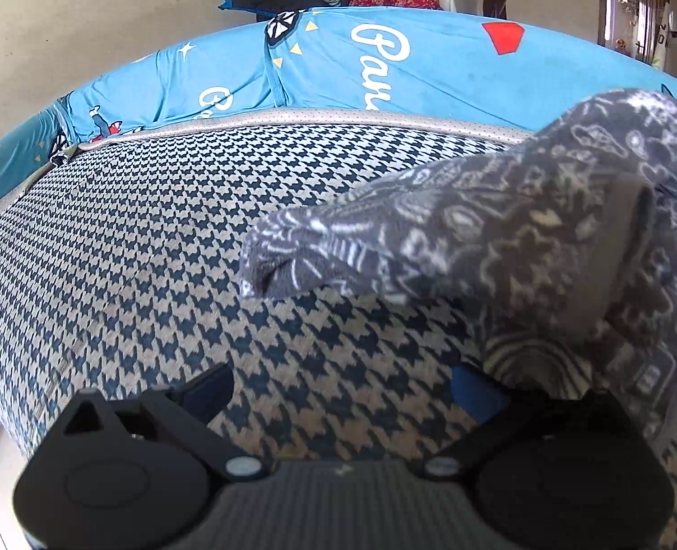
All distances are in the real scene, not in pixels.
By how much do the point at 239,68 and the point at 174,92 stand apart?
16.3cm

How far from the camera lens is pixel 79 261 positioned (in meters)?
0.296

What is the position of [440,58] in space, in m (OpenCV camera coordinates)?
(0.136, -0.296, 0.373)

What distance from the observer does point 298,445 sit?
151mm

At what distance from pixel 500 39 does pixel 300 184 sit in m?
0.341

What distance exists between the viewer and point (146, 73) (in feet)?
1.696

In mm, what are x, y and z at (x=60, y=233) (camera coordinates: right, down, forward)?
(-397, -65, 357)

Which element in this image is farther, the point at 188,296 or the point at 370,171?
the point at 370,171

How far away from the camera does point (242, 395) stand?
17.5cm

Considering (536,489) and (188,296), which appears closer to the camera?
(536,489)

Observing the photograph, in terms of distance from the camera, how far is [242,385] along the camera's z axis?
0.180 m

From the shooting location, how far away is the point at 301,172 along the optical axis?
347mm

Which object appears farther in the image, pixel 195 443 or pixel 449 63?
pixel 449 63

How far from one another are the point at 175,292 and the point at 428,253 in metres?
0.207

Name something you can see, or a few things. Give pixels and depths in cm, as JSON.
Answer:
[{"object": "grey fleece garment", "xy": [493, 248], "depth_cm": 10.7}]

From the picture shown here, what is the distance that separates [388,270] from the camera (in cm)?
13.2

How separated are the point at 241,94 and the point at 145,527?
584mm

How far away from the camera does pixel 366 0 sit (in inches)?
40.73
